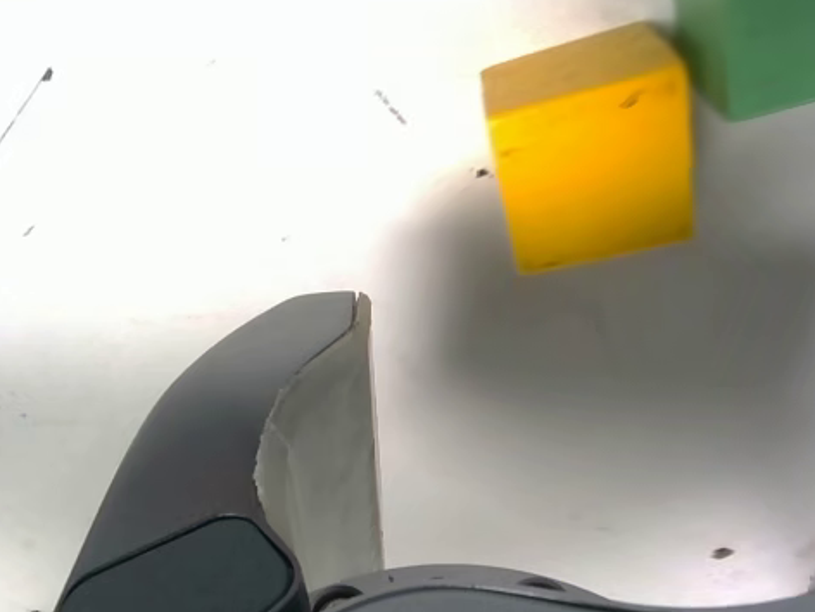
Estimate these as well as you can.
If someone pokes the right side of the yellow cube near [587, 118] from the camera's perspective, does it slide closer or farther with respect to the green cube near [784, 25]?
farther

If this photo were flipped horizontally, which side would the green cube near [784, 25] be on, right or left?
left

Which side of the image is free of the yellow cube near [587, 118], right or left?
left

